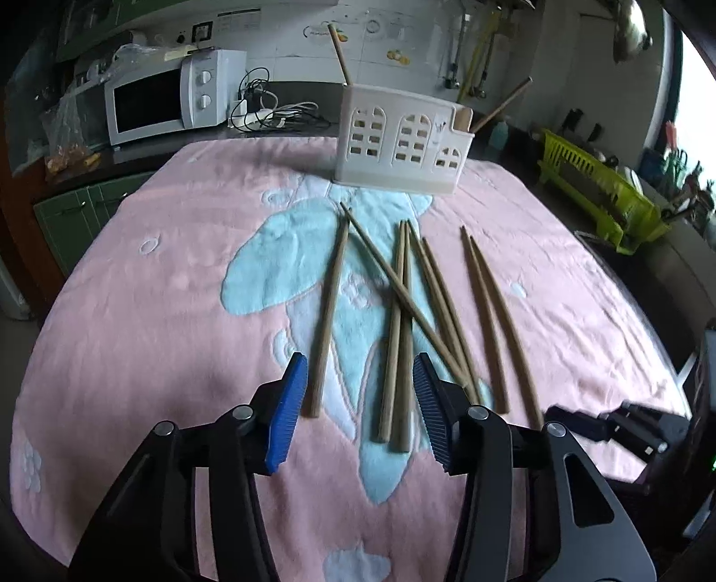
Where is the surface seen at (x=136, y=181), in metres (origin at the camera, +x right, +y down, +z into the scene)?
(-0.592, -0.284, 0.503)

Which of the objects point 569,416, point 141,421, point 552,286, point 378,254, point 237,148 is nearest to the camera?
point 141,421

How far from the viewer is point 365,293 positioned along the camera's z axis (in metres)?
0.232

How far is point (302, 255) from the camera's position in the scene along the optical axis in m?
0.251

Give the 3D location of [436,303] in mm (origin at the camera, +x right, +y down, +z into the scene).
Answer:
(65, 12, 230)

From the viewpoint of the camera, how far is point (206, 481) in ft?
0.357

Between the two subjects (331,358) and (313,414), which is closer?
(313,414)

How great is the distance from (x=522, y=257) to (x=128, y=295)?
44.3cm

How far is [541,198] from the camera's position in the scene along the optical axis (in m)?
0.593

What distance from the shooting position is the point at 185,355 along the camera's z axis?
16.1cm

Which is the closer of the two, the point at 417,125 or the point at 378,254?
the point at 378,254

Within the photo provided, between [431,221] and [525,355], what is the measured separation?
199 millimetres

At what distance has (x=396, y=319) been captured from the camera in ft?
0.688

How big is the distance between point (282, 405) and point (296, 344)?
0.355ft

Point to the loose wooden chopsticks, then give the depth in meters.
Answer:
(402,313), 0.216 meters

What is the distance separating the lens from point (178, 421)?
128 mm

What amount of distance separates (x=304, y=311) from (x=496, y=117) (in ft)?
4.223

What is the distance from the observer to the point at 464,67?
0.817 meters

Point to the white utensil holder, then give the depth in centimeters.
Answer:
(402, 143), 33.0 centimeters

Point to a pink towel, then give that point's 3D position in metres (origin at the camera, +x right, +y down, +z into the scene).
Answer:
(134, 277), at (-0.216, -0.011, 0.197)
